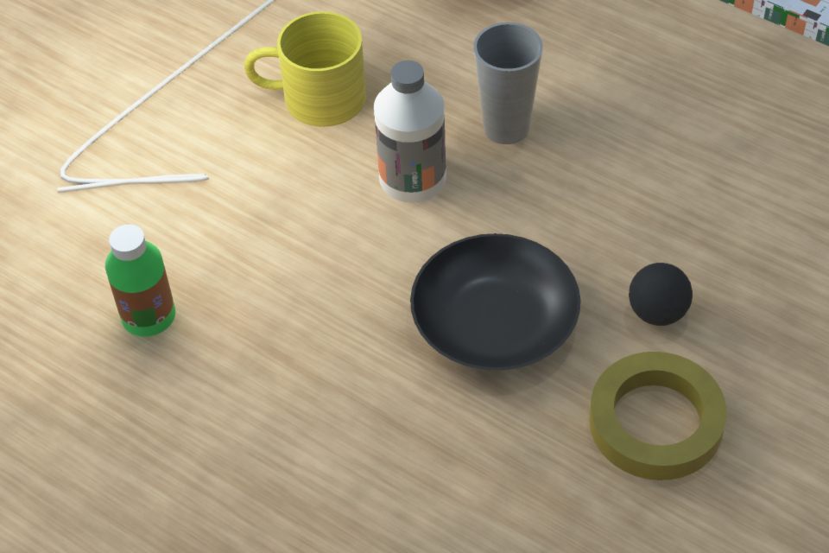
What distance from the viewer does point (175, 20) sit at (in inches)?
66.12

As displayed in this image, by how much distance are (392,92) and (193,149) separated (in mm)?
245

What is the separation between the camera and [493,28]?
1.50 m

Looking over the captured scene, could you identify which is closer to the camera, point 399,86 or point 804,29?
point 399,86

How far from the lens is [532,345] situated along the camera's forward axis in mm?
1399

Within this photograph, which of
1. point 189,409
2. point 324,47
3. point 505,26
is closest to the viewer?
point 189,409

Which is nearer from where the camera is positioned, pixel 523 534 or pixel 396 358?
pixel 523 534

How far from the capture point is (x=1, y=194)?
1536 mm

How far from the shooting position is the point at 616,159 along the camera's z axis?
1.54 m

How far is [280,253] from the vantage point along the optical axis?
4.855 feet

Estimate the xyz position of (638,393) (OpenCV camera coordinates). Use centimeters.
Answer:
(19.7, 10.3, 137.2)

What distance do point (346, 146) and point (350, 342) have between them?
239 millimetres

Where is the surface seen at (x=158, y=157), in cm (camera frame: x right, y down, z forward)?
(-25.6, -11.9, 155.9)

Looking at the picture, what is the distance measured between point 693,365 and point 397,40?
50.9 centimetres

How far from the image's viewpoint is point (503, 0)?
1682 mm

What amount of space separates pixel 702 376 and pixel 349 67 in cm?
46.2

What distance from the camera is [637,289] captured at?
1385 millimetres
